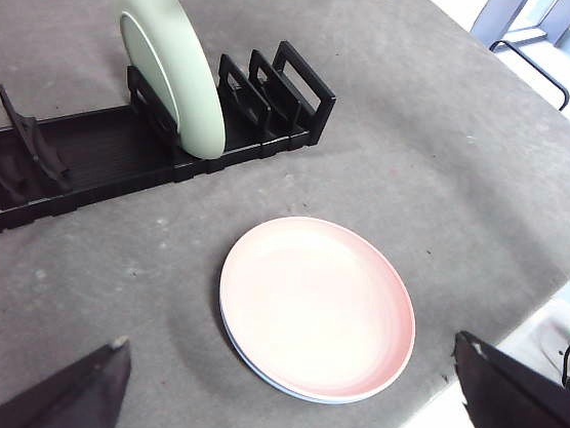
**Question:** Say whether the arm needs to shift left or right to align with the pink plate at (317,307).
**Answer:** right

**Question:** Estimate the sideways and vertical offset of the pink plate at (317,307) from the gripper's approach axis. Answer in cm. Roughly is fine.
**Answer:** right by 2 cm, then down by 17 cm

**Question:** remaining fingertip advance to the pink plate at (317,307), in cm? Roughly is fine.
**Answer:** around 32 cm

